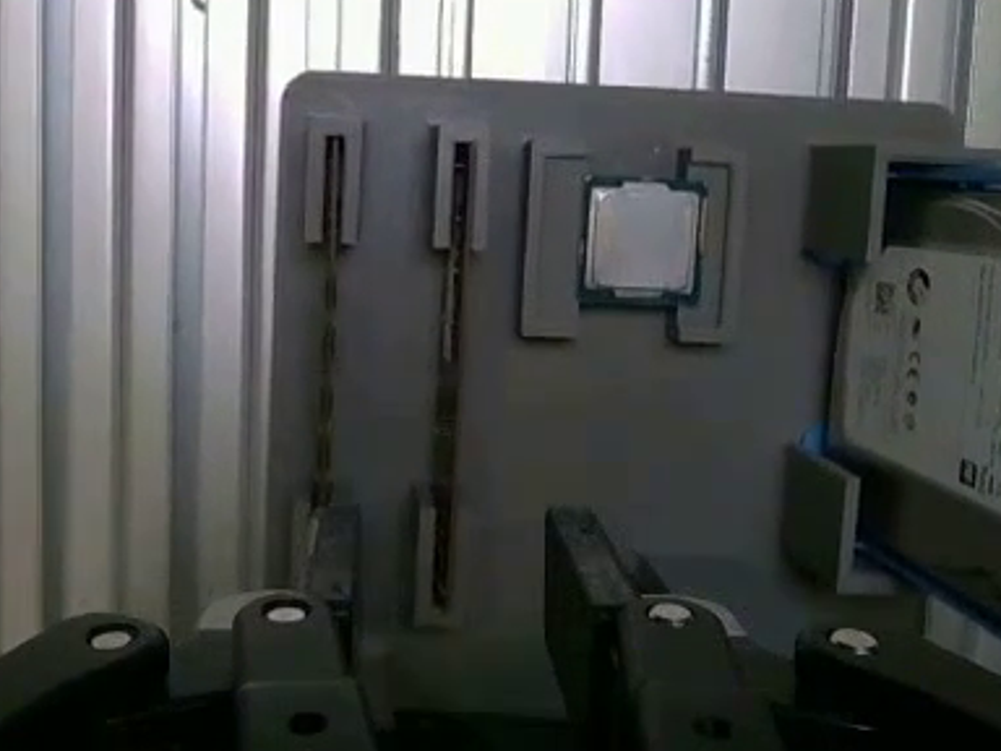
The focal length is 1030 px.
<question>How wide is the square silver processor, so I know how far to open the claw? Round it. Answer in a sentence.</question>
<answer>Measured across, the square silver processor comes to 3 centimeters.</answer>
